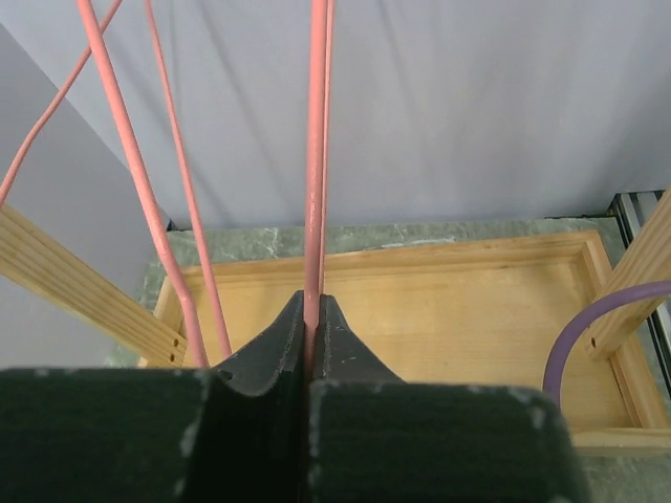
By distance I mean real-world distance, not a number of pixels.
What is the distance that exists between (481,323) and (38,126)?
1.895 ft

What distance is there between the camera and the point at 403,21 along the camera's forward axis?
1.304 feet

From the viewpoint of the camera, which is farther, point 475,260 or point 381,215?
point 381,215

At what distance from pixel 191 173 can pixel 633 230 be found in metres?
0.620

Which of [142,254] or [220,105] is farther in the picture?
[142,254]

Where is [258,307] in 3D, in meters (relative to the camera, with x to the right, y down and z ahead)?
(-0.106, 0.075, 0.576)

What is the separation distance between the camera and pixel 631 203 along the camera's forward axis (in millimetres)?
543

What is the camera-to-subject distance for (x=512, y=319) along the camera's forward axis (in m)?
0.491

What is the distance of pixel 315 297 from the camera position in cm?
12.5

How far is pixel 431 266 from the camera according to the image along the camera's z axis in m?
0.538

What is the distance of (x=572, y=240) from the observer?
0.482 metres

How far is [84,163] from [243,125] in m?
0.233

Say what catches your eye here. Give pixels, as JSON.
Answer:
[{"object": "pink wire hanger", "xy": [318, 158]}, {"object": "purple cable", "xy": [579, 322]}]

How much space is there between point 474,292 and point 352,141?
24.8cm

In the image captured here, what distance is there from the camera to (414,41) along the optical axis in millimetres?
413

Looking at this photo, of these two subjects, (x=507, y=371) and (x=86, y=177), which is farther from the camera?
(x=86, y=177)

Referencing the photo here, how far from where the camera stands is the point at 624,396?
40.3 centimetres

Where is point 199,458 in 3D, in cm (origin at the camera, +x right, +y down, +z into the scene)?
(-1.2, 1.8, 3.5)
